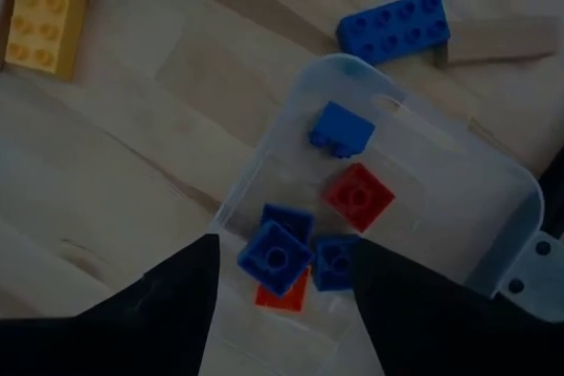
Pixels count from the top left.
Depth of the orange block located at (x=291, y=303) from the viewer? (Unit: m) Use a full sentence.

The estimated depth of the orange block located at (x=291, y=303) from the camera is 0.22 m.

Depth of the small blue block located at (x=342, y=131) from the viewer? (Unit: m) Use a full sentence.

The estimated depth of the small blue block located at (x=342, y=131) from the camera is 0.20 m.

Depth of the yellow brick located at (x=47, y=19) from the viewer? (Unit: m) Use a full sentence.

The estimated depth of the yellow brick located at (x=47, y=19) from the camera is 0.21 m.

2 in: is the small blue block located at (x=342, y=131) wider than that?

No.

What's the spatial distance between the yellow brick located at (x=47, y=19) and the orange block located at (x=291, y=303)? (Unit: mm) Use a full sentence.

The yellow brick located at (x=47, y=19) and the orange block located at (x=291, y=303) are 234 mm apart.

